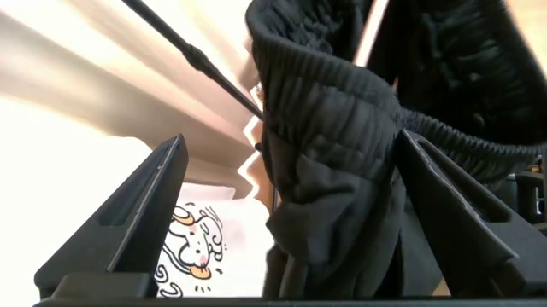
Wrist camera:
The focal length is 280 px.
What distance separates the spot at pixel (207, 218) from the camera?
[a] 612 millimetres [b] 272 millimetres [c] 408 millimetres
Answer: [a] 612 millimetres
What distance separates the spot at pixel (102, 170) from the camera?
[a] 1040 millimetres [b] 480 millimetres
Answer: [b] 480 millimetres
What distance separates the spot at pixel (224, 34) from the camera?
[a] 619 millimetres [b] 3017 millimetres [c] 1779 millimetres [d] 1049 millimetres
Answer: [d] 1049 millimetres
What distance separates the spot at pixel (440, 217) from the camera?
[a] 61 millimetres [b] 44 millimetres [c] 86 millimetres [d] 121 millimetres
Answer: [d] 121 millimetres
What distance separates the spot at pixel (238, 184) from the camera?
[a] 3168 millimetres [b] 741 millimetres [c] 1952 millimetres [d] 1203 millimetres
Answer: [d] 1203 millimetres
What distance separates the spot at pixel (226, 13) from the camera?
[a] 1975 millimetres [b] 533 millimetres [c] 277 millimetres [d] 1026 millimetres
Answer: [d] 1026 millimetres
